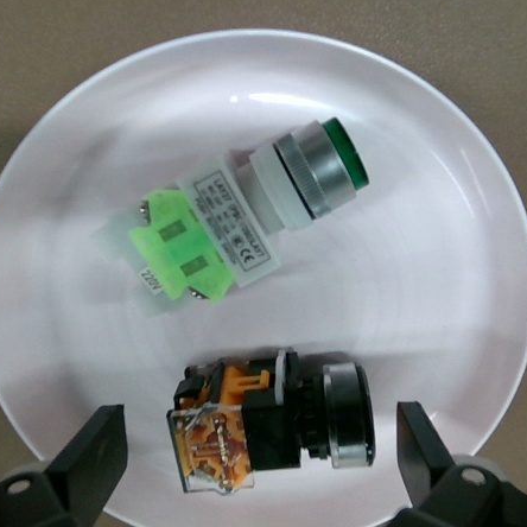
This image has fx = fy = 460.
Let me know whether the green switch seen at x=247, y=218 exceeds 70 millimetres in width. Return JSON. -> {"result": false}
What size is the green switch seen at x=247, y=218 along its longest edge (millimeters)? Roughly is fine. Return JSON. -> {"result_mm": 68}
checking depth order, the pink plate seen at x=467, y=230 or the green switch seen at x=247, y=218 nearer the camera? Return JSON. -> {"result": "green switch"}
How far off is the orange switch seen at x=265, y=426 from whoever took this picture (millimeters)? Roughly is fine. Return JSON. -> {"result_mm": 148}
